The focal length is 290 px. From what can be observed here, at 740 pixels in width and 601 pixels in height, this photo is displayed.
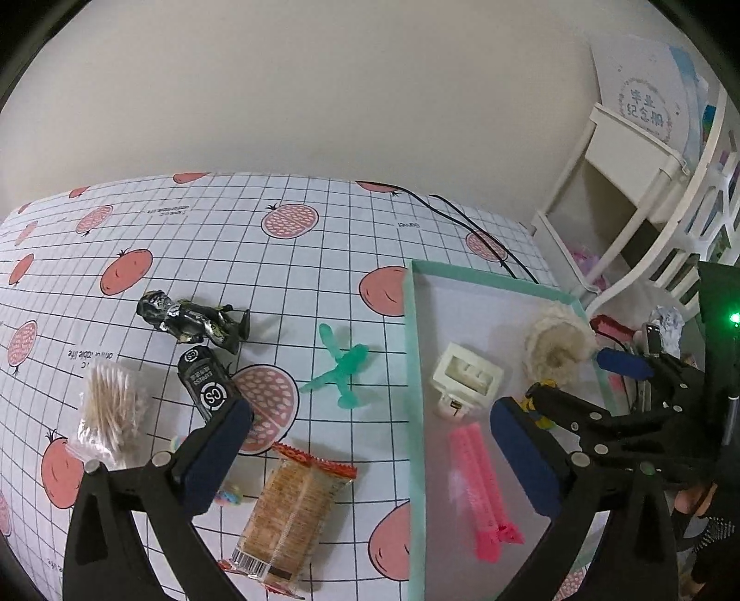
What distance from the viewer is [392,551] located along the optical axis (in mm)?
141

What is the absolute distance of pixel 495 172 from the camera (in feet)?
1.419

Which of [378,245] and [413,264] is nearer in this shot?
[413,264]

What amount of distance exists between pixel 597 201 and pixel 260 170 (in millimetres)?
709

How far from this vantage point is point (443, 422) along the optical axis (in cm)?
20.1

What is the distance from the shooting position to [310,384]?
19.6 centimetres

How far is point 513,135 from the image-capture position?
36.7 cm

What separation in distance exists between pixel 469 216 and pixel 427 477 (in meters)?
0.363

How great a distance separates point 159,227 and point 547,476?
397 mm

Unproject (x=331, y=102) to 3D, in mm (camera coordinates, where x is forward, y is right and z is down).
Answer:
(340, -56, -329)

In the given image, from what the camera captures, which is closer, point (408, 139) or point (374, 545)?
point (374, 545)

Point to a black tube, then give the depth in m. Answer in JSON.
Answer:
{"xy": [208, 384], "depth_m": 0.157}

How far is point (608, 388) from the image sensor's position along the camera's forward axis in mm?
222

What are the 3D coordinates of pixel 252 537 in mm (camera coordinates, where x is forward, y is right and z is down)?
(114, -65, 123)

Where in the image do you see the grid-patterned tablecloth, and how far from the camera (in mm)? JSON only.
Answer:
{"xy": [259, 259], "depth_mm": 262}

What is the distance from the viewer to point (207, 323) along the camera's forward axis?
0.180 meters

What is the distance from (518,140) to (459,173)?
131mm

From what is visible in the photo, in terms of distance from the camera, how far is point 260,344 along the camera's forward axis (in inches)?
8.35

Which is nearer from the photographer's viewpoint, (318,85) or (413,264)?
(413,264)

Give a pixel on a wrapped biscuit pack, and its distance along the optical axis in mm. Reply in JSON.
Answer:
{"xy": [292, 513], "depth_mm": 129}
